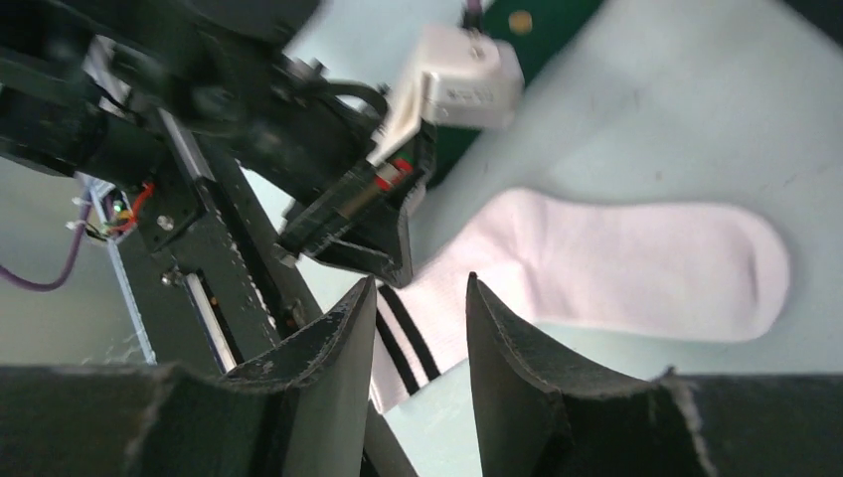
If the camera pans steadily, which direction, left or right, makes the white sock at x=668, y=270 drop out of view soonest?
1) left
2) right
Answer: 1) left
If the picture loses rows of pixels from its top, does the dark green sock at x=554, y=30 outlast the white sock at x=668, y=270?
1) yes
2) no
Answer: 2) no
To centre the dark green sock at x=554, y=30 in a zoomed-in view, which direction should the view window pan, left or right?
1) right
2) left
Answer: 1) right
